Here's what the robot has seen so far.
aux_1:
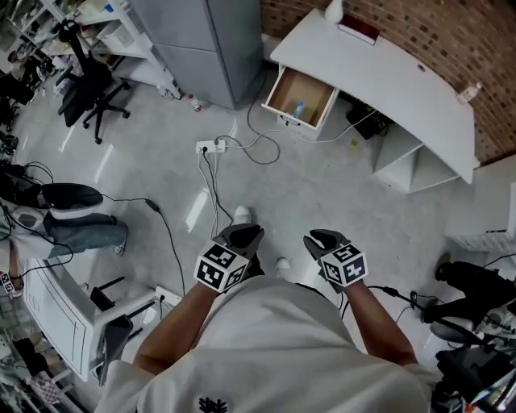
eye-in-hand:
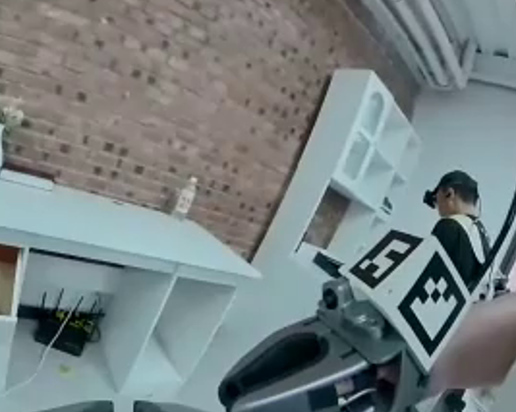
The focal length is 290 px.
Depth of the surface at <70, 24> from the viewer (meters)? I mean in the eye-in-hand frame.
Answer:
1.066m
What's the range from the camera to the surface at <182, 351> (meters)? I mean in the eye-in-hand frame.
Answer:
1.398m
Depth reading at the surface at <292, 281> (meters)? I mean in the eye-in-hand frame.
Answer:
2.040m
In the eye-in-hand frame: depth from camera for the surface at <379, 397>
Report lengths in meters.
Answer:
0.220m
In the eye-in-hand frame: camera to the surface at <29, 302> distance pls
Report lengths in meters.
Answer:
1.130m
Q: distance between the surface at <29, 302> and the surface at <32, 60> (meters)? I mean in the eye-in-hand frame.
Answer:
1.225m
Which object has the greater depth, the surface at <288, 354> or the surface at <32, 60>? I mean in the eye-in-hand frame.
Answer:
the surface at <32, 60>
